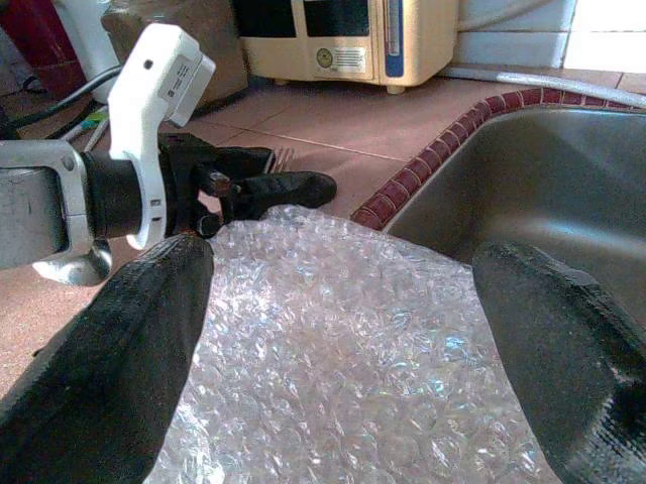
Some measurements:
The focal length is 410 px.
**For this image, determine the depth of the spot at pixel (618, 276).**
Somewhere near 14.4 inches.

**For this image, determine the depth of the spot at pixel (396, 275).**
Somewhere near 6.2 inches.

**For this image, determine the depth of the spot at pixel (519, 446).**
Somewhere near 4.1 inches.

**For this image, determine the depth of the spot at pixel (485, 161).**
Somewhere near 15.3 inches.

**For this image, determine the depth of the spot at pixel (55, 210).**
Somewhere near 7.4 inches.

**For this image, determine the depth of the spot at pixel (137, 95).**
Somewhere near 7.9 inches.

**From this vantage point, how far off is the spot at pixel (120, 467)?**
Around 2.4 inches.

